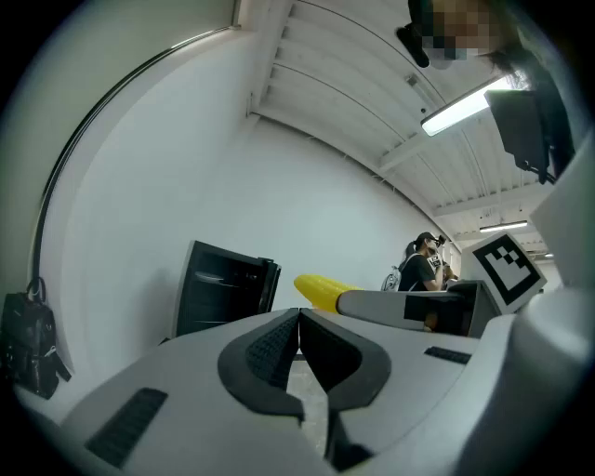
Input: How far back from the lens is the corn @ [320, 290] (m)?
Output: 0.156 meters
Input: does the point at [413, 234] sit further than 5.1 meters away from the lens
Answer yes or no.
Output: no
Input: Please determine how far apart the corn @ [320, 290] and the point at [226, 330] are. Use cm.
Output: 11.0 centimeters
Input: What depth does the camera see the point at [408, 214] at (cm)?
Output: 211.9 centimeters
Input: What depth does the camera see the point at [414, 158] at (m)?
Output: 1.536 meters
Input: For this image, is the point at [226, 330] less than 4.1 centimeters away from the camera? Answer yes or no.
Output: no
